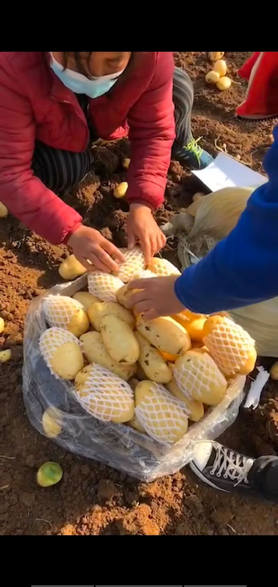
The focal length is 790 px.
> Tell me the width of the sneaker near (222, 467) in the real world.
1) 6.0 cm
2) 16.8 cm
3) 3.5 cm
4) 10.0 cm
4) 10.0 cm
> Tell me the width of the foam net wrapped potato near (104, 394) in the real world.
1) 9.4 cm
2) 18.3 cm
1) 9.4 cm
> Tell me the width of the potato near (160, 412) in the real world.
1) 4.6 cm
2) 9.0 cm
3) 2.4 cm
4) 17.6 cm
2) 9.0 cm
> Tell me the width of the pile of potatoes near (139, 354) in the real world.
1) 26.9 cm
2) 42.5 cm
2) 42.5 cm
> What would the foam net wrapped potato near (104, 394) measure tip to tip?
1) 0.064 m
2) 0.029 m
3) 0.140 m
3) 0.140 m
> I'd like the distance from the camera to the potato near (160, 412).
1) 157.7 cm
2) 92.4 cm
1) 157.7 cm
